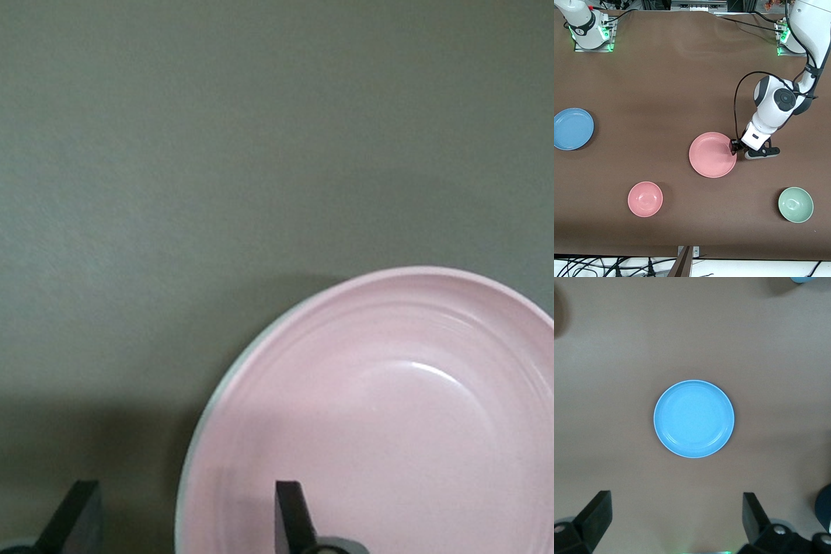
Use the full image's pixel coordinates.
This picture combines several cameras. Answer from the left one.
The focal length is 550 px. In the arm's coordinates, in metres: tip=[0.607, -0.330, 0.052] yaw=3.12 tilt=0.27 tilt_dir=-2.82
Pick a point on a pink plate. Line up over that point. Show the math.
Pink plate: pixel (414, 436)
Spot straight below the gripper: (158, 456)
Gap right in the image ≈ 0.113 m
Gap up in the image ≈ 0.001 m
Image right, in the arm's axes = (cos(yaw), sin(yaw)) = (cos(3.12), sin(3.12)) = (-1.000, 0.022)
Image up, in the arm's axes = (-sin(yaw), cos(yaw)) = (-0.022, -1.000)
Move = gap right × image right + gap up × image up = 0.113 × (-1.000, 0.022) + 0.001 × (-0.022, -1.000) = (-0.113, 0.001) m
New position = tip + move = (0.607, -0.330) + (-0.113, 0.001) = (0.494, -0.329) m
Distance to move = √((-0.113)² + 0.001²) = 0.113 m
Lined up to begin with (within 0.02 m)? 0.113 ≥ 0.02, so no
